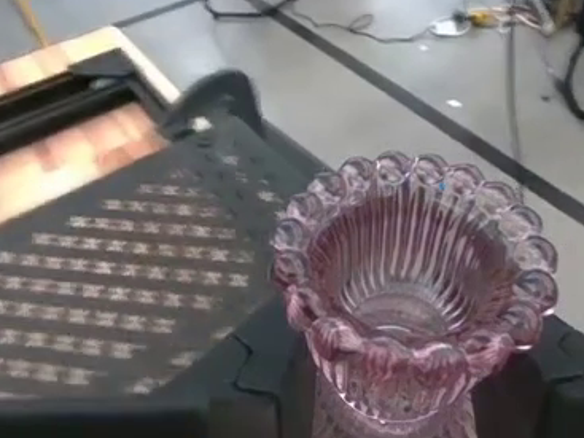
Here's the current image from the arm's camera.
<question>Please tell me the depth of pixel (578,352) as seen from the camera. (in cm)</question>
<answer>7 cm from the camera.</answer>
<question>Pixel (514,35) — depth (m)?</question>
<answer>It's about 2.14 m away.</answer>
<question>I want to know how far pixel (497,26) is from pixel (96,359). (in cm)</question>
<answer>roughly 243 cm</answer>
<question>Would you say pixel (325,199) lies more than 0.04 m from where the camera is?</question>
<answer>Yep.</answer>
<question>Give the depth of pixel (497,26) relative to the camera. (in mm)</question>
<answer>Approximately 2211 mm.</answer>
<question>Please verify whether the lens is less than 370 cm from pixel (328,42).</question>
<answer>Yep.</answer>
